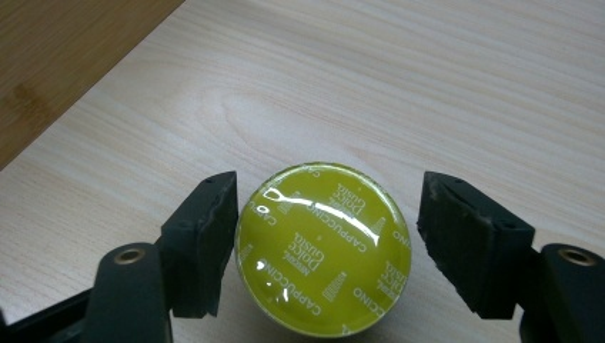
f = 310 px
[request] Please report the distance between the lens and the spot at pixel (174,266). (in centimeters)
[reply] about 6.5 centimeters
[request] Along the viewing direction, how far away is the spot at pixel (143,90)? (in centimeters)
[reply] about 15.9 centimeters
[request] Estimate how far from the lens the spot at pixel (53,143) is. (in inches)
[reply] about 5.6 inches
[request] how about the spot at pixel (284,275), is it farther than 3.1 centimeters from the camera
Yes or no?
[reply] yes
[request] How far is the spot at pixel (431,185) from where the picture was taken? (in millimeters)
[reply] about 88 millimeters
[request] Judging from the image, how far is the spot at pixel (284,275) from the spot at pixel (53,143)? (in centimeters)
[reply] about 13.3 centimeters
